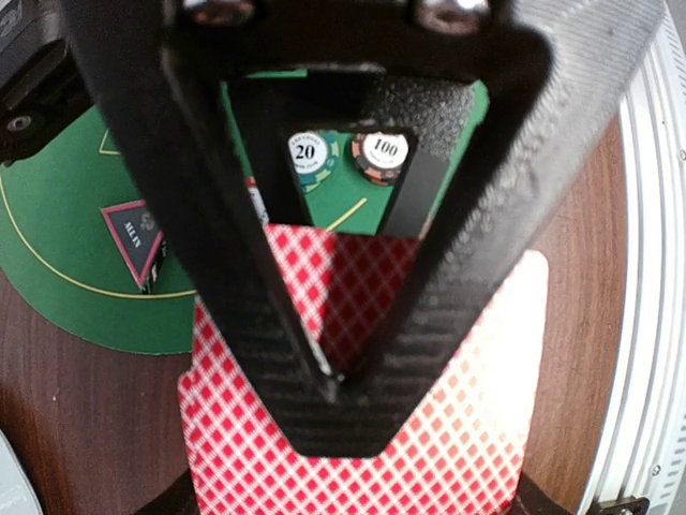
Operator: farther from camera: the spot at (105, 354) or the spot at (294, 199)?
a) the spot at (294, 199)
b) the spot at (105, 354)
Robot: b
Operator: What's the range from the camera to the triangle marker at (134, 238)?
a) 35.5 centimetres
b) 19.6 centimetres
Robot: b
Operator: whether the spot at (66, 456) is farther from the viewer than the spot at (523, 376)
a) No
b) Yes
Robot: b
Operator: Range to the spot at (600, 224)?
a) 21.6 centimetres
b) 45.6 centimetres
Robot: a
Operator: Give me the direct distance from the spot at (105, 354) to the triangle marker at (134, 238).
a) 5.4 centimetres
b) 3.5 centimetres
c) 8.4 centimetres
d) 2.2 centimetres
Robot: c
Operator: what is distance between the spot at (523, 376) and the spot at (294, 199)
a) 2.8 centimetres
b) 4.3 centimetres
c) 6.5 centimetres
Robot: c
